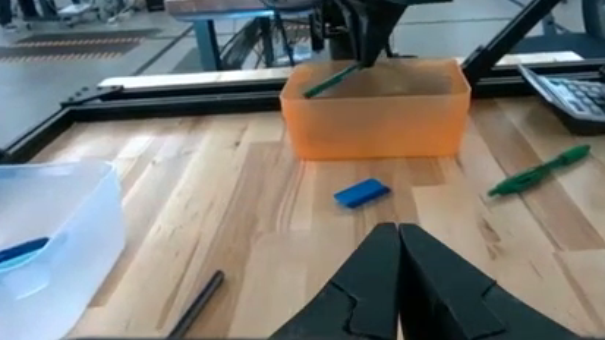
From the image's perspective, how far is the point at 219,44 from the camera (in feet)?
5.783

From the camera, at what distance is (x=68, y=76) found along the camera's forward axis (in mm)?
3757

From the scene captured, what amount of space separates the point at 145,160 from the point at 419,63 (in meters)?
0.326

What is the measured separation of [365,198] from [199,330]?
176 millimetres

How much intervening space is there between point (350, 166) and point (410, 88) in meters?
0.148

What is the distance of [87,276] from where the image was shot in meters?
0.344

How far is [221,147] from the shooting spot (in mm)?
548

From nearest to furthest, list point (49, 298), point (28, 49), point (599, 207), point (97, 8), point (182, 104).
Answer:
point (49, 298) < point (599, 207) < point (182, 104) < point (28, 49) < point (97, 8)

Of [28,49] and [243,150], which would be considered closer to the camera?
[243,150]

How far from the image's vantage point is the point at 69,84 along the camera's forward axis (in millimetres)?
3567

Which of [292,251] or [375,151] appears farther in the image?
[375,151]

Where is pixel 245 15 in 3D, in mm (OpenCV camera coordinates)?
(-188, -522, 1629)

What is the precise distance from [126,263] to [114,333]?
73 mm

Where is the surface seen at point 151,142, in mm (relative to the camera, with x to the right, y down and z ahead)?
(-174, -32, 581)

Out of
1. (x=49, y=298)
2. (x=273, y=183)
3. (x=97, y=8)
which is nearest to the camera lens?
(x=49, y=298)

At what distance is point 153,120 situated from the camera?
64.4 centimetres

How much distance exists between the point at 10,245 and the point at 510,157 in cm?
45.5

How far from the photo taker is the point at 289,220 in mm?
405

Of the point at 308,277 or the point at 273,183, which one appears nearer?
the point at 308,277

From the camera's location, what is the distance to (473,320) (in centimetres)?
6.1

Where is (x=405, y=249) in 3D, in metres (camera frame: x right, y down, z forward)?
(0.019, 0.015, 0.088)

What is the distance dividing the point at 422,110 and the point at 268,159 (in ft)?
0.553

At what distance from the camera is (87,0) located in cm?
528.4
